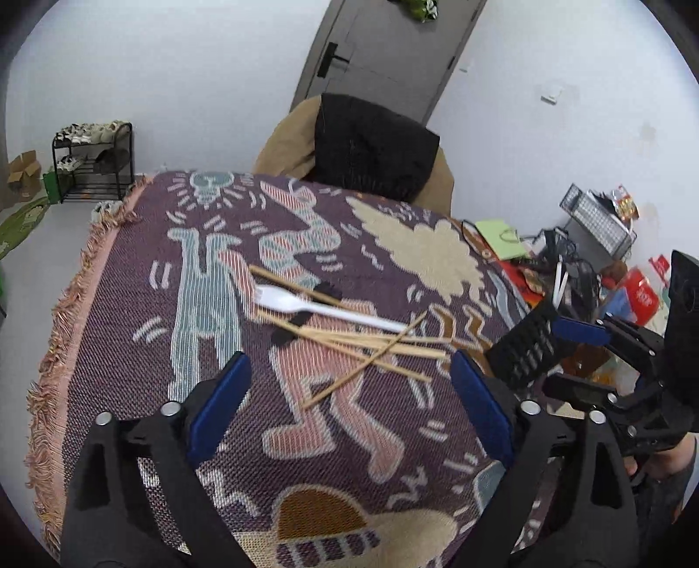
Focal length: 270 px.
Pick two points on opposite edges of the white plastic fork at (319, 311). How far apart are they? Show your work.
Actual size: about 14.7 cm
Endpoints: (255, 292), (387, 331)
Apparent size = sqrt((387 - 255)^2 + (331 - 292)^2) = 138 px
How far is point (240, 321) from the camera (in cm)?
23.7
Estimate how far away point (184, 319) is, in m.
0.21
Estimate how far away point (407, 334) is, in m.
0.30
